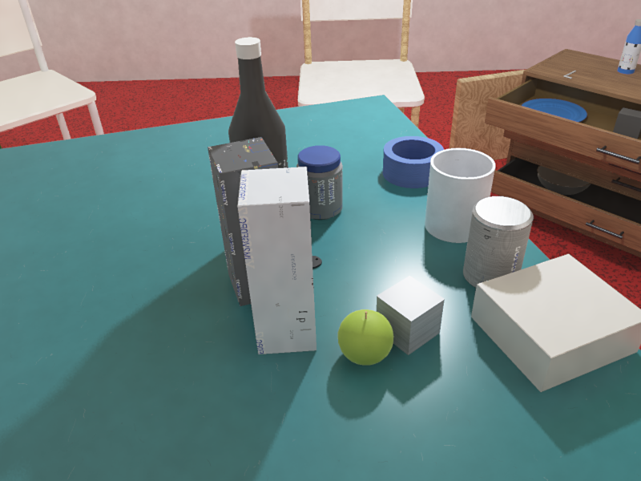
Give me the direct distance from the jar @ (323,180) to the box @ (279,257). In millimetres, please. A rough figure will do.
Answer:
Around 288 millimeters.
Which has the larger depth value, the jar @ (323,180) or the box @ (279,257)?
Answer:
It would be the jar.
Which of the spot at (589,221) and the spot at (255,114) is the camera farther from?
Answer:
The spot at (589,221) is the more distant one.
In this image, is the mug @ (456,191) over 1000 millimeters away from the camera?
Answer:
No.
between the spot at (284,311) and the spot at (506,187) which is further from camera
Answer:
I'd go with the spot at (506,187).
